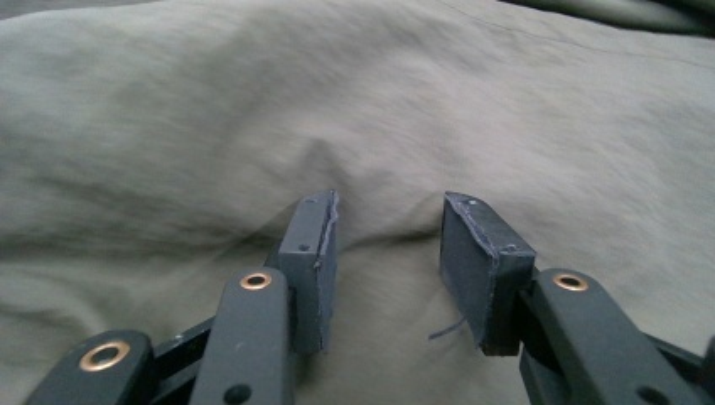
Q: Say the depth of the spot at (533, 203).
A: 12.6 cm.
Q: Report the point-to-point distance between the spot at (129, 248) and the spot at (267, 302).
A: 5.9 cm.
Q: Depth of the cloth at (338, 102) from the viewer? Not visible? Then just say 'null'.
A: 14.1 cm.
